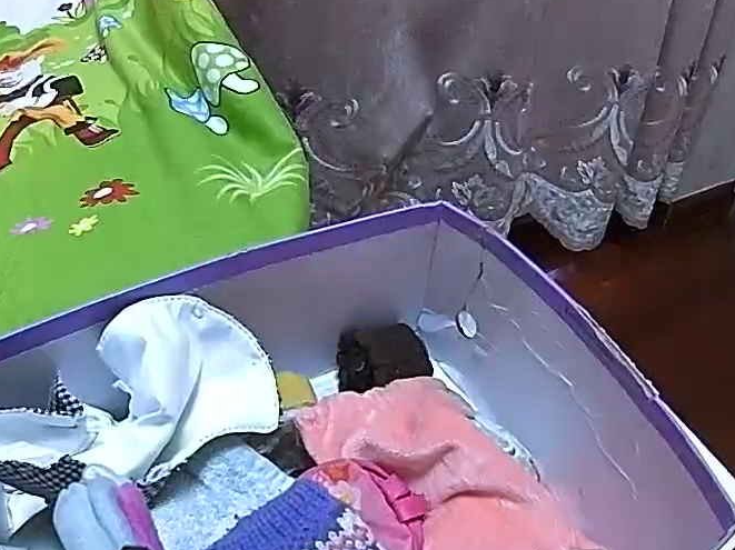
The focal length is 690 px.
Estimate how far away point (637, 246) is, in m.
1.39
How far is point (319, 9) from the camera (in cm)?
73.8
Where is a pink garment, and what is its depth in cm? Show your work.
Position in the image: (394, 513)
Opposite edges: (335, 460), (423, 548)
Size in the image = √((423 - 335)² + (548 - 460)²) = 124 px
Actual size ≈ 5.9 cm
Distance from the camera = focal length × actual size / size in the image = 690 × 5.9 / 124 = 32.8 cm
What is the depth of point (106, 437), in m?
0.30
